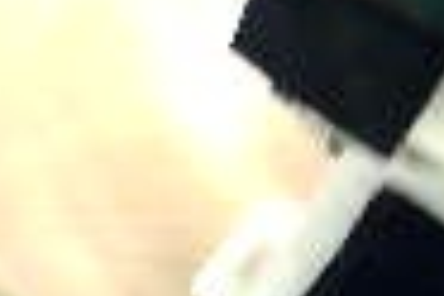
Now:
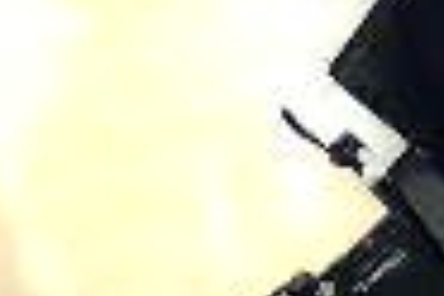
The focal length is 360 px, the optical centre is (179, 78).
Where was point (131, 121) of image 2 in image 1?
out of view
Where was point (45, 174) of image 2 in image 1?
out of view
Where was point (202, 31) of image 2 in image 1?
out of view
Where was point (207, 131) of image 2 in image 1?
[49, 87]
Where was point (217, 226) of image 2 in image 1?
[127, 248]
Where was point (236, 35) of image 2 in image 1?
out of view
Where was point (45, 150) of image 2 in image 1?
out of view
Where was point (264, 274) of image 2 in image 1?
out of view
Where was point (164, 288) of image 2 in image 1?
out of view
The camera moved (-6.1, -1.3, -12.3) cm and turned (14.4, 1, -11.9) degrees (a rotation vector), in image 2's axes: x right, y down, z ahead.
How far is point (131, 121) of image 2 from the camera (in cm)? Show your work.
Same point in image 1: out of view, so can't triangulate
Depth by eye ≈ 25.7 cm
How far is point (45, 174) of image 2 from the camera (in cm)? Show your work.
Same point in image 1: out of view, so can't triangulate
Depth by eye ≈ 32.2 cm
